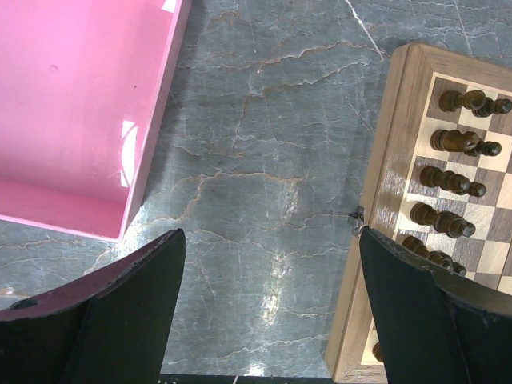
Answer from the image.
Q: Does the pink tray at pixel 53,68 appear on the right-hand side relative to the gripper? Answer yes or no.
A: No
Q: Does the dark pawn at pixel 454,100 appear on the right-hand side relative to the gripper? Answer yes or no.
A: Yes
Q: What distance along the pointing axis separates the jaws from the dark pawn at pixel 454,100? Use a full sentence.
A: Depth-wise, along the approach, the dark pawn at pixel 454,100 lies in front of the fingers by 13.9 centimeters.
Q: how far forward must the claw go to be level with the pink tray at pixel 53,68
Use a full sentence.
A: Along the gripper's pointing direction, the pink tray at pixel 53,68 lies ahead of the fingertips by 12.6 centimeters.
